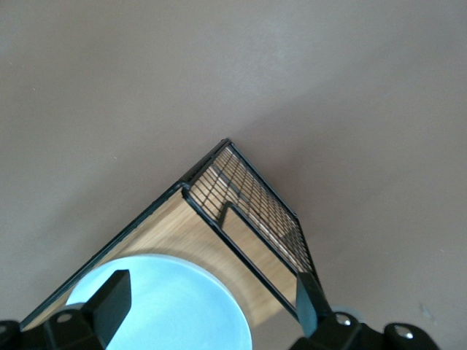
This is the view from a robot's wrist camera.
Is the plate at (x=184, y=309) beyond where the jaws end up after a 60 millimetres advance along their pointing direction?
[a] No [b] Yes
[b] Yes
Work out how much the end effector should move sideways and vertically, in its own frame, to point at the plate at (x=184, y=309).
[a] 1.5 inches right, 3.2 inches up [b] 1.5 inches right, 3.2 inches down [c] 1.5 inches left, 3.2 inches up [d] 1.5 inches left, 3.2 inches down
[d] 1.5 inches left, 3.2 inches down
